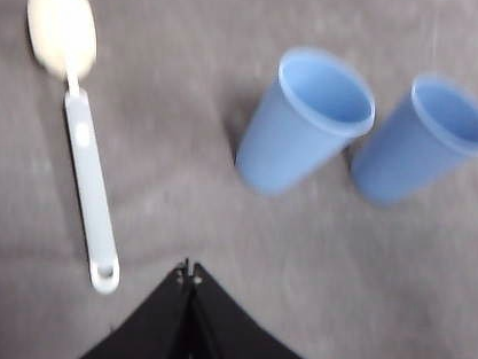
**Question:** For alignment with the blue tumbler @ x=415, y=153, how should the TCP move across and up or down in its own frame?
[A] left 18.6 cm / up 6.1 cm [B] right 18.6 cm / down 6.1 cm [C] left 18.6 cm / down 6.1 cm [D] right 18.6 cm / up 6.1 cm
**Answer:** [B]

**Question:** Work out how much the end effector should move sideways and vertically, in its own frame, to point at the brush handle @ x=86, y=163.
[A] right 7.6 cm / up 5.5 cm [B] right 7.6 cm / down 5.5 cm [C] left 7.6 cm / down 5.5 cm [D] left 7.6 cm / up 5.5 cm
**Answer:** [C]

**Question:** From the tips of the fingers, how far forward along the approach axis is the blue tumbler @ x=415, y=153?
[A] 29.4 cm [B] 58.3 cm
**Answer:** [A]

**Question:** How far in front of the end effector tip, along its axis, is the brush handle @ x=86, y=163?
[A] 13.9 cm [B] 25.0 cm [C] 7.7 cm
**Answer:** [B]

